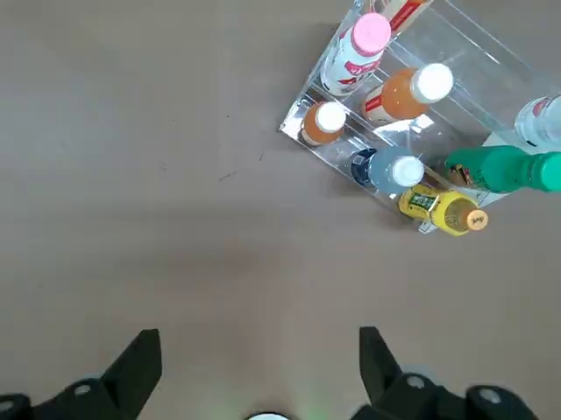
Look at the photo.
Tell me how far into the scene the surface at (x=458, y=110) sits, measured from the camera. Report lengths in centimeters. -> 55.9 centimeters.
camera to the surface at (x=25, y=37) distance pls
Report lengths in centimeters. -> 62.1 centimeters.
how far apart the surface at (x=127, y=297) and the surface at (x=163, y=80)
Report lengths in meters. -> 0.441 meters.
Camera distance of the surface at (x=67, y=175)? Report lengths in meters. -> 0.659 meters.
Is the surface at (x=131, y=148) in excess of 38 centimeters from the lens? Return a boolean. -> True
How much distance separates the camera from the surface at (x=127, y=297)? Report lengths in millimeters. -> 697 millimeters.
